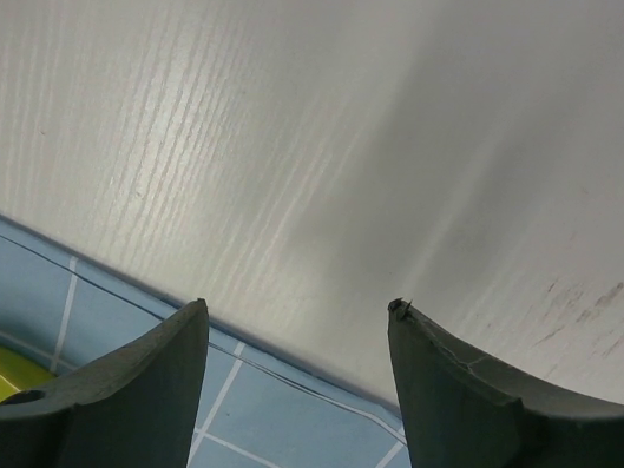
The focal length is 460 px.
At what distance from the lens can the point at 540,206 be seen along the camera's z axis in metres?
0.166

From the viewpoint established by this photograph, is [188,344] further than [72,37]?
No

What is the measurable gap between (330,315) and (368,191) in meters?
0.056

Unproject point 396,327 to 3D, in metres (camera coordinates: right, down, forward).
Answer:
(0.025, 0.028, 0.136)

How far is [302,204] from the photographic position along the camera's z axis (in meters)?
0.177

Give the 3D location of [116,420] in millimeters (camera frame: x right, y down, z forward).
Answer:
(-32, 30, 73)

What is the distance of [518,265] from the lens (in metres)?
0.175

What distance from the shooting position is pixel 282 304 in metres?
0.194

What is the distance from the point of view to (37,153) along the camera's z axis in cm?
18.5

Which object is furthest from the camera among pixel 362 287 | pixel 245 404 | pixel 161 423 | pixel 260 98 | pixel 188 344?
pixel 245 404

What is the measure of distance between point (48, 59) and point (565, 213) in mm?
197

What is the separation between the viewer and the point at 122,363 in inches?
3.54

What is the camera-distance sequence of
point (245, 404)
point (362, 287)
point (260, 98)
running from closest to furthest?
point (260, 98), point (362, 287), point (245, 404)

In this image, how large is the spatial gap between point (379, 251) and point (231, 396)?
100mm

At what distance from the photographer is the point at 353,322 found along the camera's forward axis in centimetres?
19.3

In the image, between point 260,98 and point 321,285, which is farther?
point 321,285

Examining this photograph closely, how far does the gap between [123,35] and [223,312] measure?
0.375 feet

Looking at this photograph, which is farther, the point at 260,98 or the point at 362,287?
the point at 362,287

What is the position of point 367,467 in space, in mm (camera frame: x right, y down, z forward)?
(26, 111, 214)

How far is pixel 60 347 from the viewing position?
0.713ft

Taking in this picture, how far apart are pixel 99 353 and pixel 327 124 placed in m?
0.152

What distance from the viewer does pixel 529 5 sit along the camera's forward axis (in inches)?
5.72
